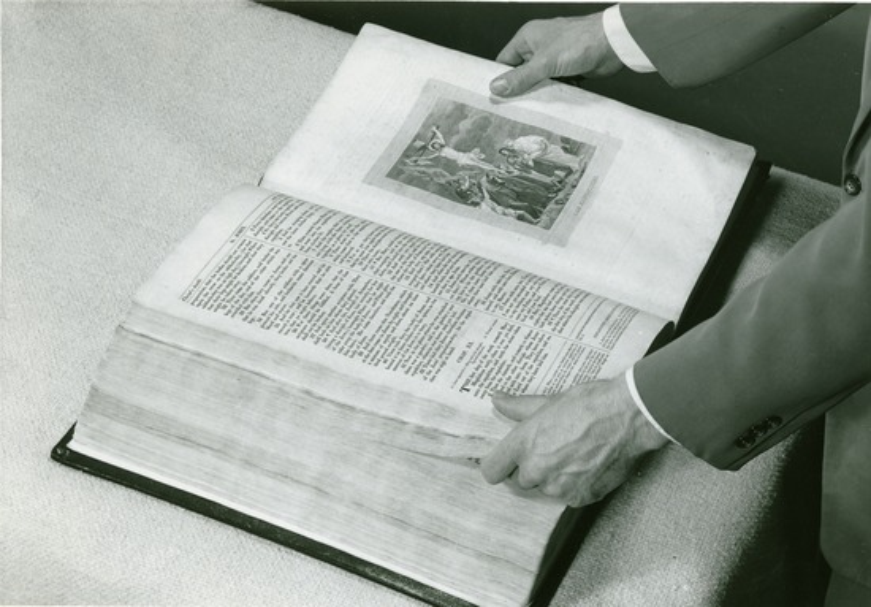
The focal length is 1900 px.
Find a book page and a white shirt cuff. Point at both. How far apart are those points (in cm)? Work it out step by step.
Book page: pixel (388, 306), depth ≈ 165.8 cm
White shirt cuff: pixel (642, 403), depth ≈ 159.6 cm
Difference in the image plane ≈ 23.0 cm
Depth difference = 165.8 - 159.6 = 6.2 cm
Distance = √(difference in the image plane² + depth difference²) = √(23.0² + 6.2²) = 23.8 cm
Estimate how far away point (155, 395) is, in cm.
161.7
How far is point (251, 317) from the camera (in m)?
1.64
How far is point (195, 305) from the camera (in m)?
1.65
